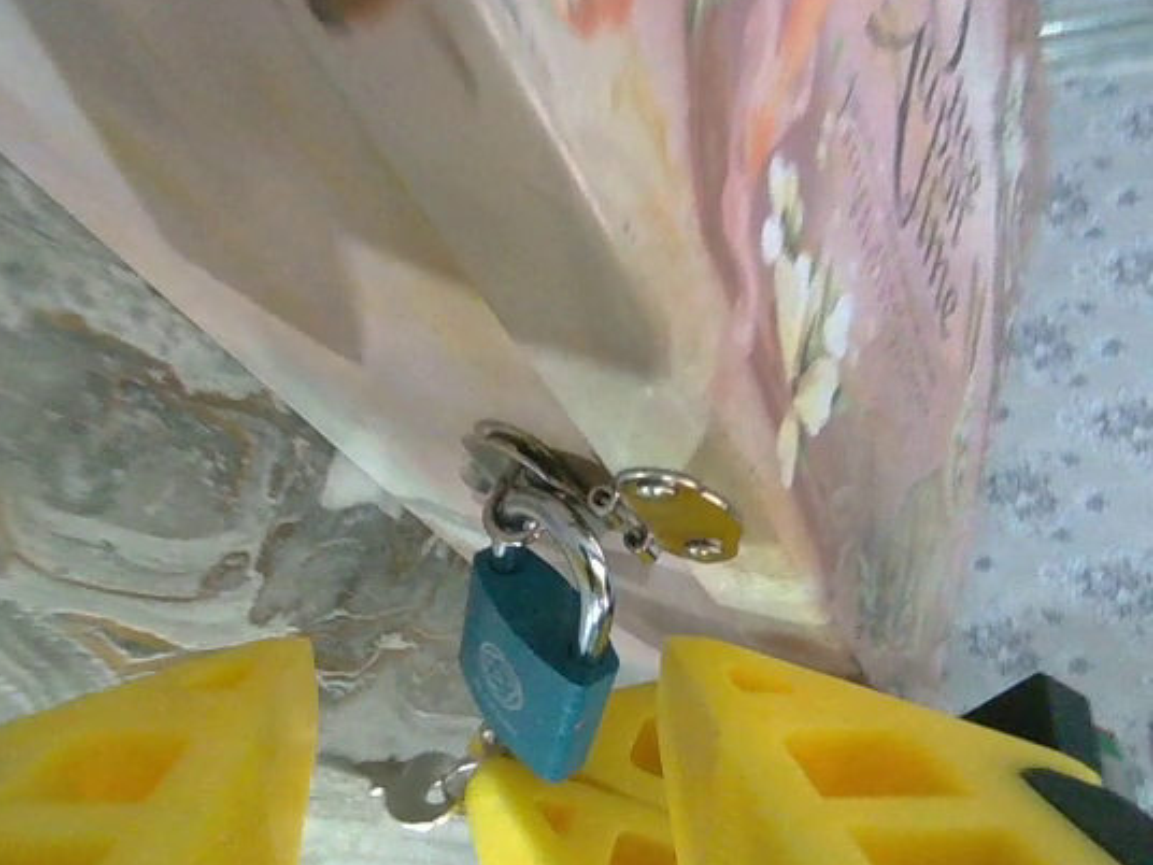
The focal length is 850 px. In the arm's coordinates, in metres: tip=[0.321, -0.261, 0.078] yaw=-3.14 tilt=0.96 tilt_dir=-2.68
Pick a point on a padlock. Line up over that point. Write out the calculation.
Padlock: at (538, 661)
Spot straight below the gripper: (170, 571)
Offset right in the picture ≈ 0.015 m
Offset up in the picture ≈ -0.003 m
Picture right, in the arm's axes = (cos(yaw), sin(yaw)) = (cos(-3.14), sin(-3.14)) = (-1.000, -0.002)
Picture up, in the arm's axes = (-sin(yaw), cos(yaw)) = (0.002, -1.000)
Move = offset right × picture right + offset up × picture up = 0.015 × (-1.000, -0.002) + (-0.003) × (0.002, -1.000) = (-0.015, 0.003) m
Target = tip + move = (0.321, -0.261) + (-0.015, 0.003) = (0.306, -0.258) m
Distance to move = √((-0.015)² + 0.003²) = 0.015 m
Lined up before moving (within 0.02 m)? 0.015 < 0.02, so yes
